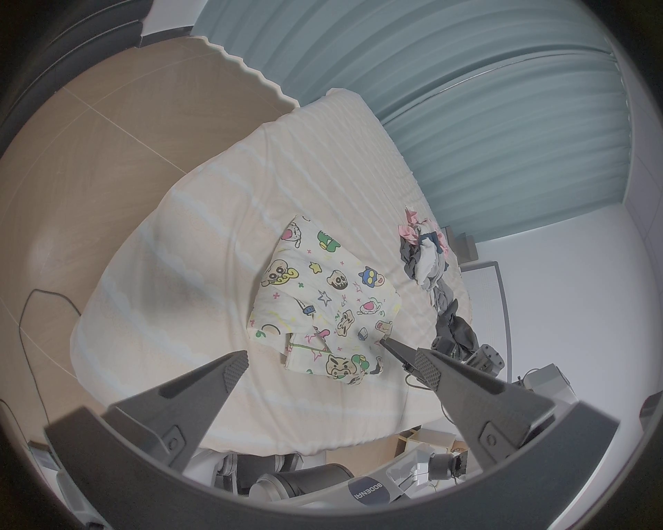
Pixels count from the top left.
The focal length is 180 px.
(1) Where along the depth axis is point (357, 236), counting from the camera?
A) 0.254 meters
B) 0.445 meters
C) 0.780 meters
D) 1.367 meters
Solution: B)
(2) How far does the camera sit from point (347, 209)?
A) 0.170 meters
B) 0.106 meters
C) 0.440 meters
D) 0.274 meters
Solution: C)
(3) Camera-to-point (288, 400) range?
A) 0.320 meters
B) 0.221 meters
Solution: B)
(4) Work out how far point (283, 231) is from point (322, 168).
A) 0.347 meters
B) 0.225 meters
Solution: B)
